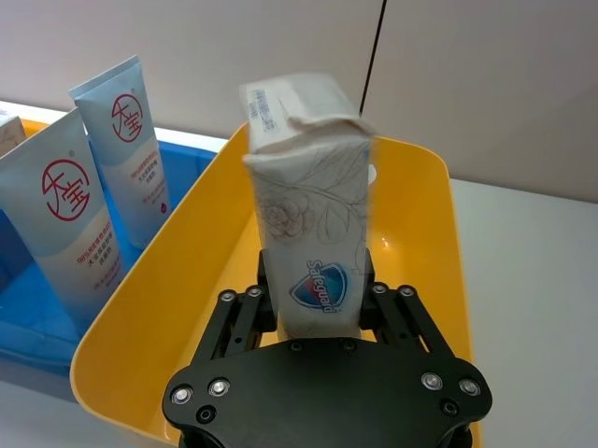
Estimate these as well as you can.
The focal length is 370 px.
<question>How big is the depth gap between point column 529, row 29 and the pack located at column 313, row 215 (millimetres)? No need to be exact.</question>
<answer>Point column 529, row 29 is farther from the camera than the pack located at column 313, row 215 by 260 mm.</answer>
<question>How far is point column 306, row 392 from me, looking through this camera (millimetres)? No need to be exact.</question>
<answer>Looking through the camera, point column 306, row 392 is about 104 mm away.</answer>
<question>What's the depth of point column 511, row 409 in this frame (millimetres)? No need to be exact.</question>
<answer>Looking through the camera, point column 511, row 409 is about 276 mm away.</answer>
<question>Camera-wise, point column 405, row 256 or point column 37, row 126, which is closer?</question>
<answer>In this photo, of point column 405, row 256 and point column 37, row 126, the one closer to the camera is point column 405, row 256.</answer>
